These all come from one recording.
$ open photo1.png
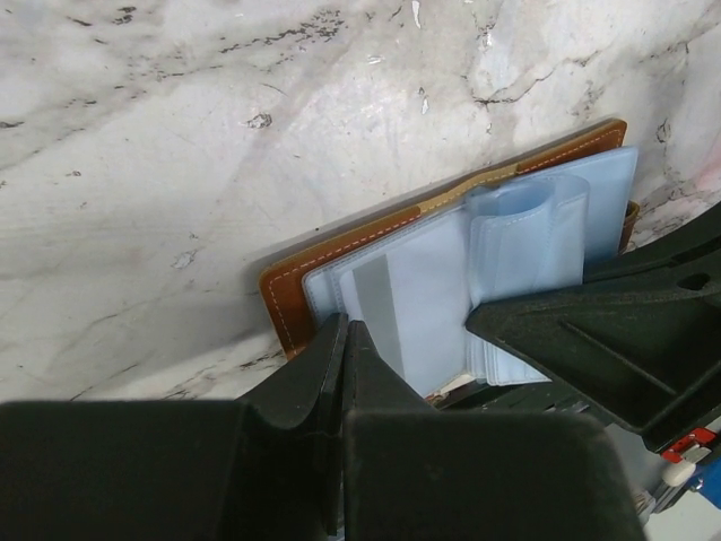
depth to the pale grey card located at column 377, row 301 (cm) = 15.6
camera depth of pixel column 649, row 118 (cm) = 18.9
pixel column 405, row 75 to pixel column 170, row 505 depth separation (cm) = 9.8
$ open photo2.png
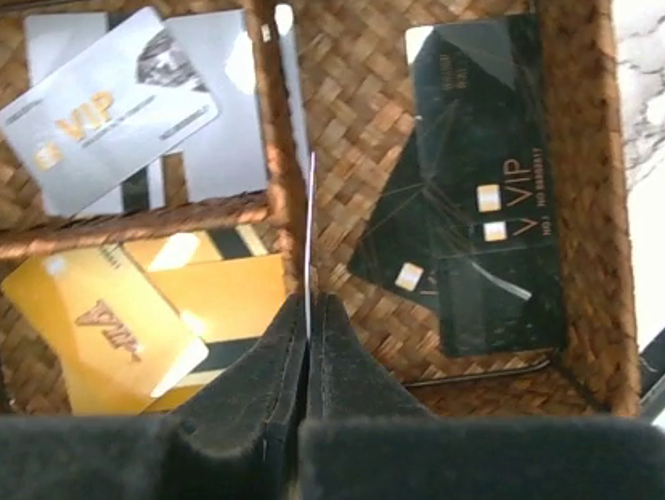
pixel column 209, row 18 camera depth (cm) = 26.0
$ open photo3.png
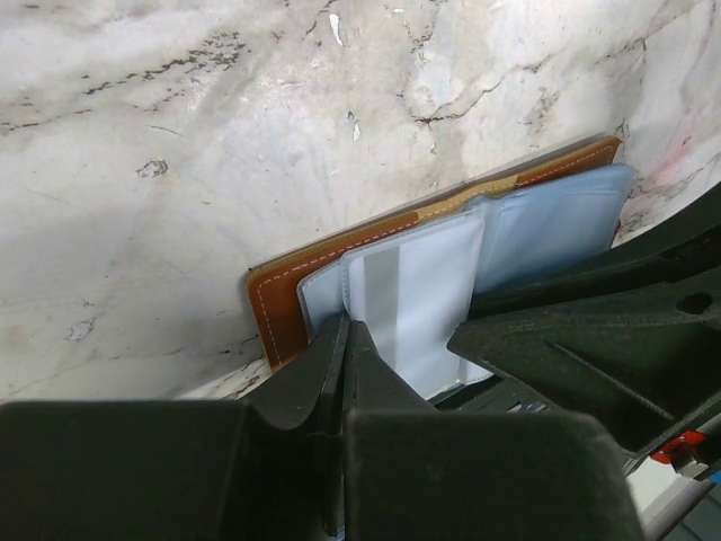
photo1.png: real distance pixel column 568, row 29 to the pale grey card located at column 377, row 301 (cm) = 11.1
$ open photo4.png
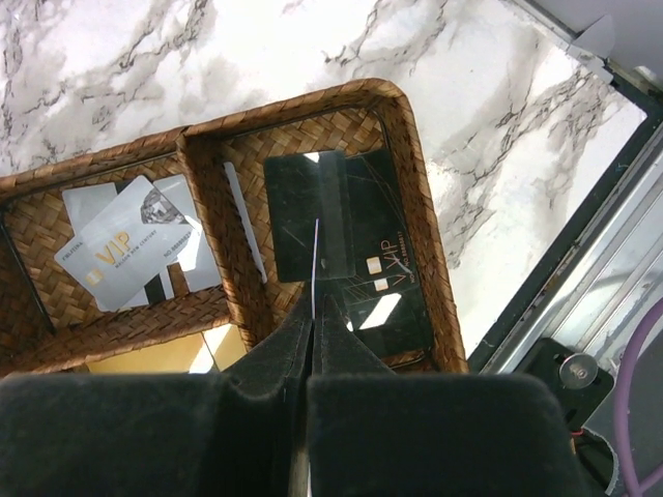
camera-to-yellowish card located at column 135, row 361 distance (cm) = 28.7
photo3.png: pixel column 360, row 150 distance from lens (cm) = 12.1
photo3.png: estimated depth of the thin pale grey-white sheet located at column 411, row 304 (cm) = 15.8
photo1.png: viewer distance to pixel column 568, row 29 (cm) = 14.5
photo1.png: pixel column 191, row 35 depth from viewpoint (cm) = 9.8
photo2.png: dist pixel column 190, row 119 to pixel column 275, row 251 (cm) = 6.7
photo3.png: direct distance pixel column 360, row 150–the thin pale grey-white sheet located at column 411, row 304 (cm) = 6.1
